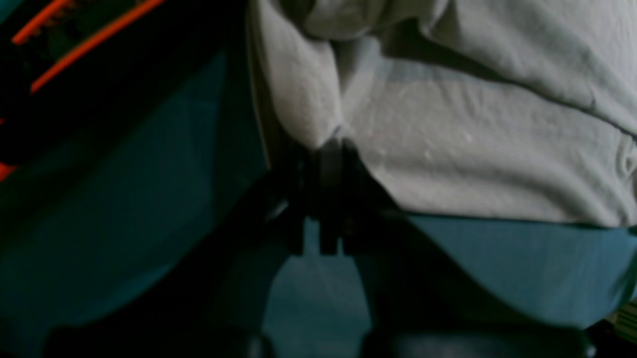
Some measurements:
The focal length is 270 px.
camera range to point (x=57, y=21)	0.076 m
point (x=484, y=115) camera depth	0.160 m
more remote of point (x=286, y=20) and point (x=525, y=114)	point (x=525, y=114)
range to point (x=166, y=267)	0.111 m
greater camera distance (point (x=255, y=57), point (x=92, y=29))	point (x=255, y=57)
